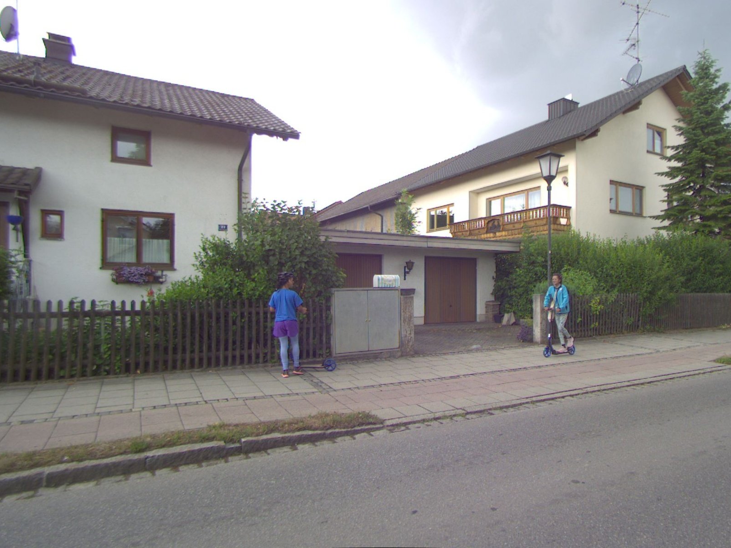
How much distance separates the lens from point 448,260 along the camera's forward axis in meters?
16.1

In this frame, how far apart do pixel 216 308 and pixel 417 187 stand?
2146cm

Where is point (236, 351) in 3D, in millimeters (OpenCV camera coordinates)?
(-2060, 1207, 7354)

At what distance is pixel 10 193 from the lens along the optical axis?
28.6 ft

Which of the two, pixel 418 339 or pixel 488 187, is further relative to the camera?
pixel 488 187

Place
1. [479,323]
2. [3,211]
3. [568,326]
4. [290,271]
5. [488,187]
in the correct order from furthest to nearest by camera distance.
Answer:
1. [488,187]
2. [479,323]
3. [3,211]
4. [568,326]
5. [290,271]

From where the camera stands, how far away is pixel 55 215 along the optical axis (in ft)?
32.3

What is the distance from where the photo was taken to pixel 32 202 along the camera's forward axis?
31.6 feet

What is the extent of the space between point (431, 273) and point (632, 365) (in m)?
8.61

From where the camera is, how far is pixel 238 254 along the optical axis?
7786mm

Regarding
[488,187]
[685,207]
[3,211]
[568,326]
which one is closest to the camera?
[568,326]

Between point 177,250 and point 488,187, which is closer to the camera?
point 177,250

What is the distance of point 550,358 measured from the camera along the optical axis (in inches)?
315

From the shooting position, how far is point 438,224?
2513cm

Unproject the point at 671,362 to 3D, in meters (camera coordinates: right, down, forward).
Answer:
(5.56, 1.55, 7.88)

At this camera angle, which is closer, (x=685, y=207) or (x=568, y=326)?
(x=568, y=326)

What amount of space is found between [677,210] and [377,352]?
1495cm

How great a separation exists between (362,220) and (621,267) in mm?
22856

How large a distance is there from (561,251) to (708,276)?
5082 millimetres

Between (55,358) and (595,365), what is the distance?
8.16 m

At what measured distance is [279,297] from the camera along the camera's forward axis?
6.63m

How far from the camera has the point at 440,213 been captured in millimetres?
29029

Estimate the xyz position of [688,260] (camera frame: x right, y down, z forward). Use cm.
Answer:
(1071, -44, 1435)
